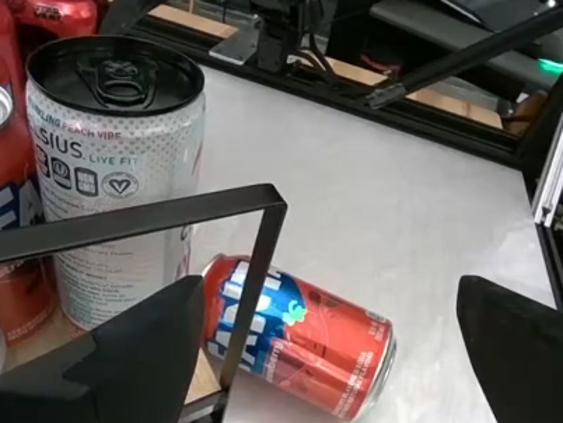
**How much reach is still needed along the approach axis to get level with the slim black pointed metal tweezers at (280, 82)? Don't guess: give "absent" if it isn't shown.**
absent

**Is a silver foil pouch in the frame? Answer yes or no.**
No

